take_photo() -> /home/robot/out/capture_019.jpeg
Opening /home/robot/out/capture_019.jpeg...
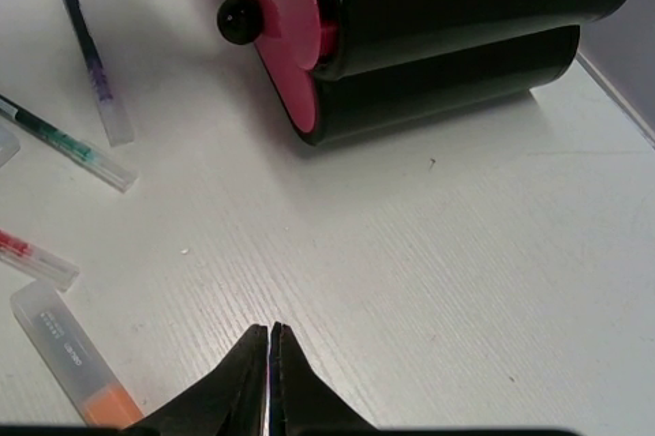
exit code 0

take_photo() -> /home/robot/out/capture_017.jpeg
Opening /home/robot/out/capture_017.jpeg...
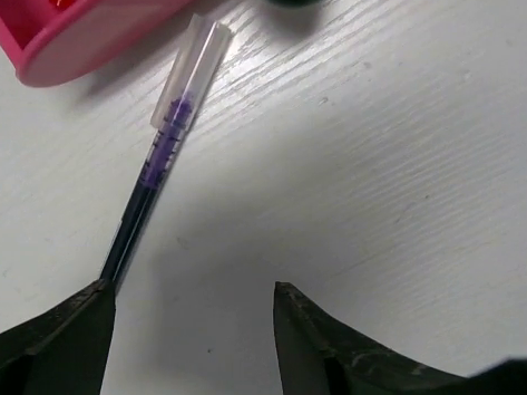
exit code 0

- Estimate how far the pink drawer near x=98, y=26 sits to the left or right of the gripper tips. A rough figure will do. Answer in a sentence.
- It's 27mm to the left.
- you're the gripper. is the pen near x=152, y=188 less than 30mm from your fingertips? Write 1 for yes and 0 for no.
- 0
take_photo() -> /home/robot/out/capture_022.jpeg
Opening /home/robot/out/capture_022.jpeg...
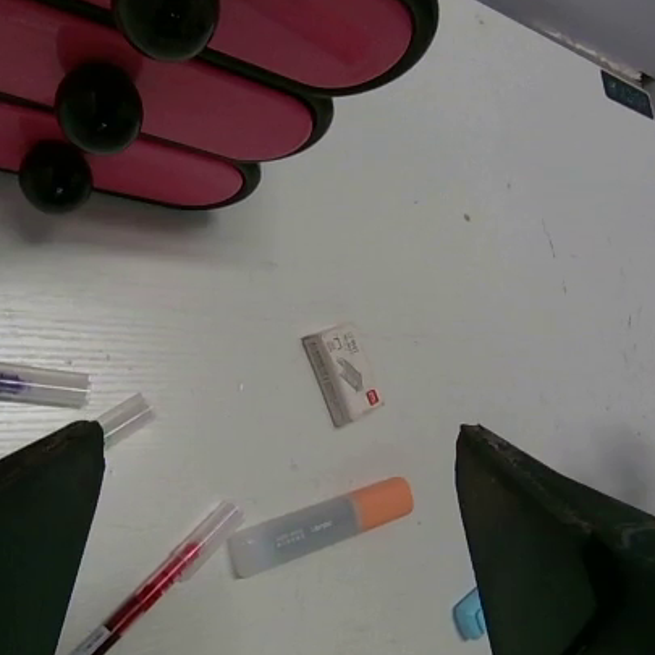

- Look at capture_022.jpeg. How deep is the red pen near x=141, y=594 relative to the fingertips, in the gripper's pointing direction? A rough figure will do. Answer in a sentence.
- The red pen near x=141, y=594 is 21mm ahead.
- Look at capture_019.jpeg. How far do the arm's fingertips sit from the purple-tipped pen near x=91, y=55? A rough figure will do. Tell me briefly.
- About 289mm from the purple-tipped pen near x=91, y=55.
